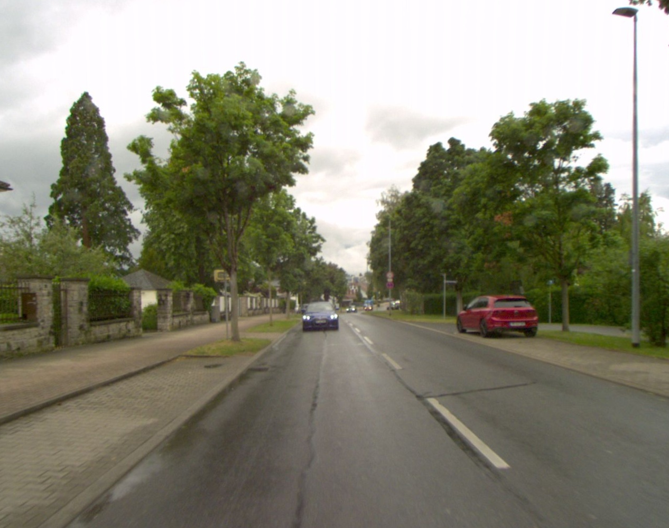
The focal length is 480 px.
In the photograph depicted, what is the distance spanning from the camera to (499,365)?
10855mm

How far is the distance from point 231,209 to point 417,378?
853cm

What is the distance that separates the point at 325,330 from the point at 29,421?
19.0 metres

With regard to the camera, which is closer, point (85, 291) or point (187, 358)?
point (187, 358)

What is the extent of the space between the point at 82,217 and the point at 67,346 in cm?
4542

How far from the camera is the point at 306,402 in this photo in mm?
7646

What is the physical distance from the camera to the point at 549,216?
1725 cm

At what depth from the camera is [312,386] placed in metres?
9.04

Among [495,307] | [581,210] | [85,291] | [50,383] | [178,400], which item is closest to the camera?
[178,400]

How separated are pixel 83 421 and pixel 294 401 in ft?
10.2

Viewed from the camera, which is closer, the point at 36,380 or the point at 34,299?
the point at 36,380

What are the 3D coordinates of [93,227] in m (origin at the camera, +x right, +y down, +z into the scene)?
(-26.08, -3.81, 51.39)

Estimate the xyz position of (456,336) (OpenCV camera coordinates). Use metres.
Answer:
(4.42, 2.72, 17.67)

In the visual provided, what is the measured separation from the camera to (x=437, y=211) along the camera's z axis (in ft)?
103

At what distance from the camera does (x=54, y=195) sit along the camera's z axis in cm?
5191

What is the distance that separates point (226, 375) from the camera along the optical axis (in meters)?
10.5

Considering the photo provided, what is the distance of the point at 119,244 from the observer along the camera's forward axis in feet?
170

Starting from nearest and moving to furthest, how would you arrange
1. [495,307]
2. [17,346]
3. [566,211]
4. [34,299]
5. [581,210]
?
1. [17,346]
2. [34,299]
3. [495,307]
4. [581,210]
5. [566,211]

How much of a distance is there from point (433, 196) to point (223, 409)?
2769 cm

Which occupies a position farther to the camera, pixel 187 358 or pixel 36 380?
pixel 187 358

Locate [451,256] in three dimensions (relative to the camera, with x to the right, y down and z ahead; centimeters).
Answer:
(732, -36, 3117)

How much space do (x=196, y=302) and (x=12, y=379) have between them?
18.5 m

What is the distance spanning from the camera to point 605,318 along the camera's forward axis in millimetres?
30181
